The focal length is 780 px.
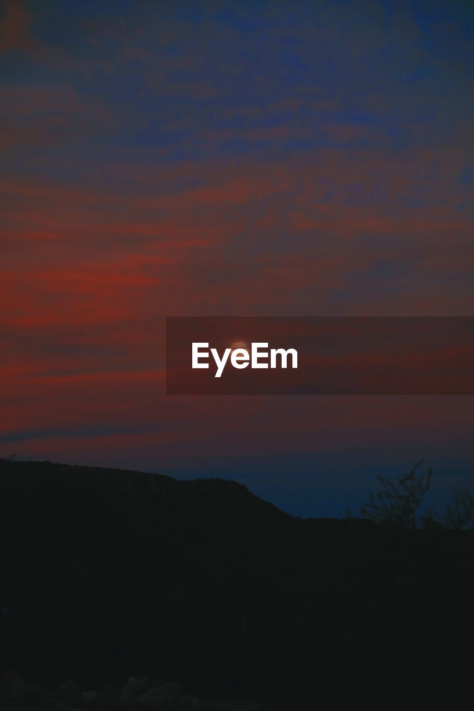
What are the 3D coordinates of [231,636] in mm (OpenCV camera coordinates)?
(-96, 4858, 13500)

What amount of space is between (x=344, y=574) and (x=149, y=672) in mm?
4356

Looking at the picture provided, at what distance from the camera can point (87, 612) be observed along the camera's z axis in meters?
14.2

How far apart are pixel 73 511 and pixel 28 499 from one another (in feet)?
3.74

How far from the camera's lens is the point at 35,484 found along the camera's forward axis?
1897 centimetres

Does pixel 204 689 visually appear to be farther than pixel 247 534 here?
No

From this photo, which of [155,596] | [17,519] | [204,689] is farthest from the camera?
[17,519]

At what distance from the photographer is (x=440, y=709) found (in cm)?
1140

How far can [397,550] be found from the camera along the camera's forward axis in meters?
15.4

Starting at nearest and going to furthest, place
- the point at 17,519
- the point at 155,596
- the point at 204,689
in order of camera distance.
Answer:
the point at 204,689 → the point at 155,596 → the point at 17,519

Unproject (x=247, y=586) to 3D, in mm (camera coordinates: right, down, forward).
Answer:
(202, 4438, 14969)

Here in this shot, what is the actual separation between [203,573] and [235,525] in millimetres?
4000

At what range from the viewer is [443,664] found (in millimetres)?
12016

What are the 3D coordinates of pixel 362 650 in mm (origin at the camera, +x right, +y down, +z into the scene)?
(2022, 4777, 12625)

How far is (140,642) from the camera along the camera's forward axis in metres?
13.4

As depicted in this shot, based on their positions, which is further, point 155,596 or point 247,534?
point 247,534

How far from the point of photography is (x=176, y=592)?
14.7 meters

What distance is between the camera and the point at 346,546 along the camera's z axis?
16.8 m

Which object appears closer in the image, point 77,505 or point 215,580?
point 215,580

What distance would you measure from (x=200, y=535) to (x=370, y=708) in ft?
24.4

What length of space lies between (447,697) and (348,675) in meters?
1.54

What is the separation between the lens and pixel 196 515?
19.8 m

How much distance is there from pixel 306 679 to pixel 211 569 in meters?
4.02
